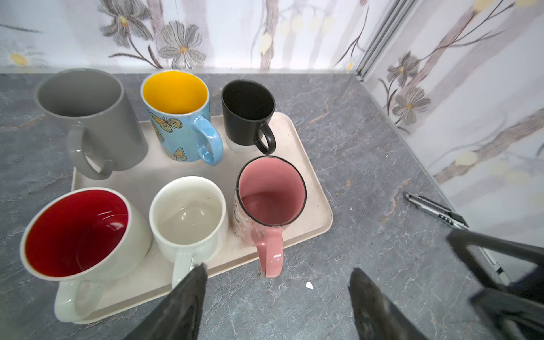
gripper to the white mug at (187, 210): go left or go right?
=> Left.
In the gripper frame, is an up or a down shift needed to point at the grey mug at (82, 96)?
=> Up.
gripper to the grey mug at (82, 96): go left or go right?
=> Left.
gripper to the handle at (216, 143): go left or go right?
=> Left.
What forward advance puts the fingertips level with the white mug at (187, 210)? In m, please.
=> 0.180 m.
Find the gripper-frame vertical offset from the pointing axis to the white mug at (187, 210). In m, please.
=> Down 0.103 m.
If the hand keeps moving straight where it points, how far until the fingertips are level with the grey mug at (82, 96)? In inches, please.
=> 7.9 in.
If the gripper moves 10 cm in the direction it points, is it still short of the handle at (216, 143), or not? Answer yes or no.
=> Yes.
